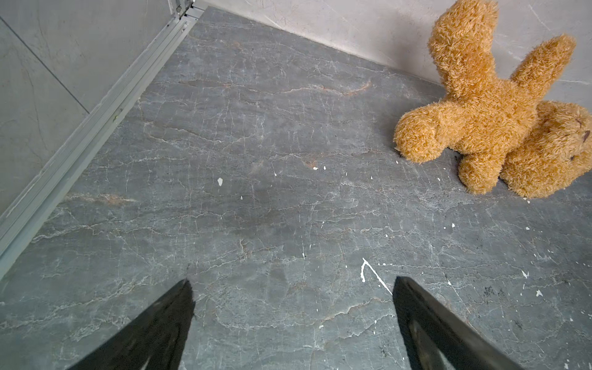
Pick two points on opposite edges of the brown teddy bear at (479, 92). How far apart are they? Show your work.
Real size ≈ 15.0 cm
Edges: (438, 71), (535, 121)
Size in the image = √((535 - 438)² + (121 - 71)²) = 109 px
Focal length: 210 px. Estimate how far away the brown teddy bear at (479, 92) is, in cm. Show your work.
Depth = focal length × real size / size in the image = 210 × 15.0 / 109 = 28.9 cm
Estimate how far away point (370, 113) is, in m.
0.359
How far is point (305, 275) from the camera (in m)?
0.232
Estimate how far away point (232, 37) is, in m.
0.379
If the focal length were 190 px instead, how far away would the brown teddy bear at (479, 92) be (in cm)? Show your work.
Depth = focal length × real size / size in the image = 190 × 15.0 / 109 = 26.1 cm
